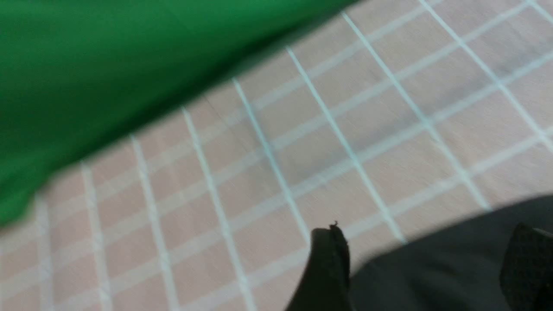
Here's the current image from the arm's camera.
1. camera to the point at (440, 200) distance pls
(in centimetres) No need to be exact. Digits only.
21
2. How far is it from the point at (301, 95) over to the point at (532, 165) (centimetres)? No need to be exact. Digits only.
14
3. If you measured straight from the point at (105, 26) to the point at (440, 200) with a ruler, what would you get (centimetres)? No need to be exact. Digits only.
22
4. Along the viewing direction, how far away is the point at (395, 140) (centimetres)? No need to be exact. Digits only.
23
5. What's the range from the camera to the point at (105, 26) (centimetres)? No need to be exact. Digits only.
23
